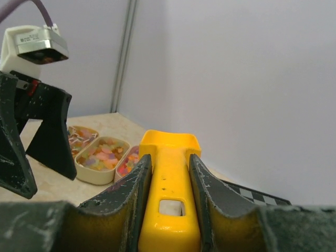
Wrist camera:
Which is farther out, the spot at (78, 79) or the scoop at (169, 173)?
the spot at (78, 79)
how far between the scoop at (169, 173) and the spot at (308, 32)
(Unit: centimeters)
about 63.6 cm
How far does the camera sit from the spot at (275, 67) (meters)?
about 0.634 m
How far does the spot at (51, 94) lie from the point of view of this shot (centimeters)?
about 31.1 cm
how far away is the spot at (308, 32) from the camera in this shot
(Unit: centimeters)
about 57.5 cm
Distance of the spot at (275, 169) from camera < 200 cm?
yes
